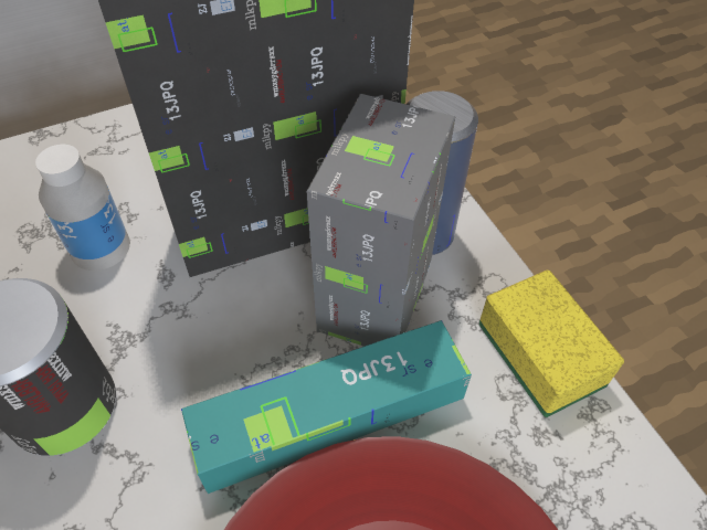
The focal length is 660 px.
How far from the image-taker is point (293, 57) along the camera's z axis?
40.8 centimetres

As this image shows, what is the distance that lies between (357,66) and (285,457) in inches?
10.28

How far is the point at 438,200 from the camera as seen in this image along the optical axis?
18.06 inches

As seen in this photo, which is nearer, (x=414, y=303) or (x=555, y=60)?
(x=414, y=303)

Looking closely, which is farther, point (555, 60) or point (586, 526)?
point (555, 60)

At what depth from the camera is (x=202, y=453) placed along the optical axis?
40.8cm

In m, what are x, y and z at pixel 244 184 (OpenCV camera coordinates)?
(-0.079, -0.058, 0.477)

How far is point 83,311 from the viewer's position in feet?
1.69

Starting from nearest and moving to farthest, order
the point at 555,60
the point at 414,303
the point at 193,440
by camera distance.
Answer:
the point at 193,440 < the point at 414,303 < the point at 555,60

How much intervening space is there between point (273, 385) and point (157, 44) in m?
0.22

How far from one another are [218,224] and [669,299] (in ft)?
4.23

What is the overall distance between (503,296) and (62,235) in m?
0.34

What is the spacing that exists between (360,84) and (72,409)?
28.1 cm

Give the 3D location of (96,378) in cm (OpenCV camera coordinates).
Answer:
(-16.8, 7.4, 43.0)

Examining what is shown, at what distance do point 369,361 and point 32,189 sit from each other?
1.175ft

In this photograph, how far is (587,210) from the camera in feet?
5.41

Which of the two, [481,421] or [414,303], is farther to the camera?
[414,303]

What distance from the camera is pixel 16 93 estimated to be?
69.1cm

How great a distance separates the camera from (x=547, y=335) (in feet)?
1.51

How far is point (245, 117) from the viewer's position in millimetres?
430

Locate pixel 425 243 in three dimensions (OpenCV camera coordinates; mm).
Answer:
(51, -15, 462)

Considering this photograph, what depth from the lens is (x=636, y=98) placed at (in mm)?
1907

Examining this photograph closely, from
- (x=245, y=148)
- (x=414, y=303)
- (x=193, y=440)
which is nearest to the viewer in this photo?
(x=193, y=440)
